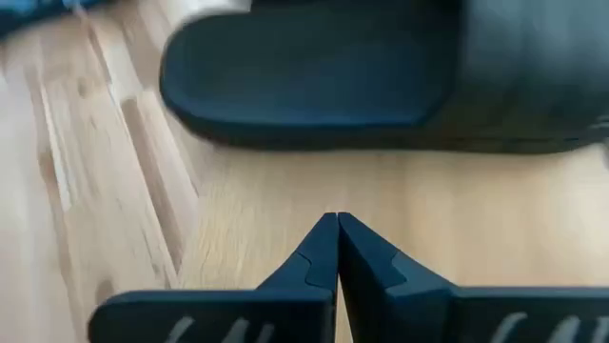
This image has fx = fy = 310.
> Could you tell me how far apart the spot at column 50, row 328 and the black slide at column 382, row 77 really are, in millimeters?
343 mm
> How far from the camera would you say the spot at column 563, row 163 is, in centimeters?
15.8 cm
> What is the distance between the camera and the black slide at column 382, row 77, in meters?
0.162 m
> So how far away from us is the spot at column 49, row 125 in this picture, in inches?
14.7 in
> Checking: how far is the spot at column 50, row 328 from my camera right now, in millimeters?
270 mm
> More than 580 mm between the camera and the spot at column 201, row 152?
no
